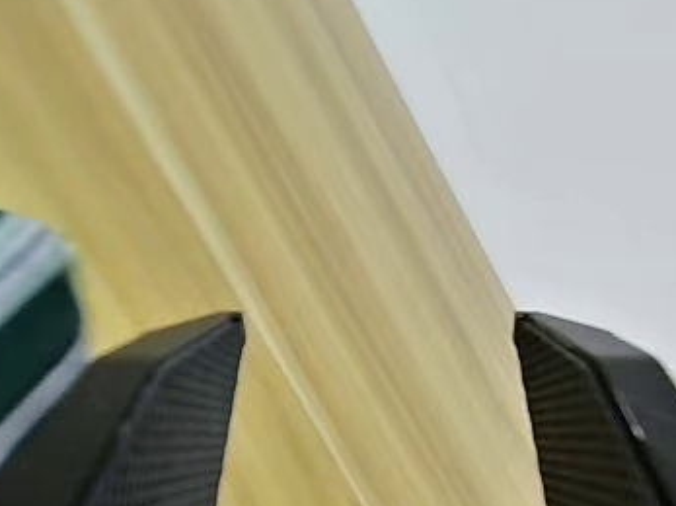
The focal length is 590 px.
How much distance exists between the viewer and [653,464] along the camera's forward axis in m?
0.059

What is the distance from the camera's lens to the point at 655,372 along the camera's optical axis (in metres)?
0.070

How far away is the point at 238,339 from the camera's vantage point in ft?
0.320

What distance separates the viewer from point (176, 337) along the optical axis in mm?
82

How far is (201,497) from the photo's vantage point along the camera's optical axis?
83mm

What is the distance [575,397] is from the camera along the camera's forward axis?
7.4cm

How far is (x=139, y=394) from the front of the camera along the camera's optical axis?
65mm

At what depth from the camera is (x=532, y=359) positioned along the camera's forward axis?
88 millimetres

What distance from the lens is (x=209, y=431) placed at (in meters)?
0.086

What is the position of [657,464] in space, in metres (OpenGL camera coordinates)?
(0.032, -0.021, -0.059)
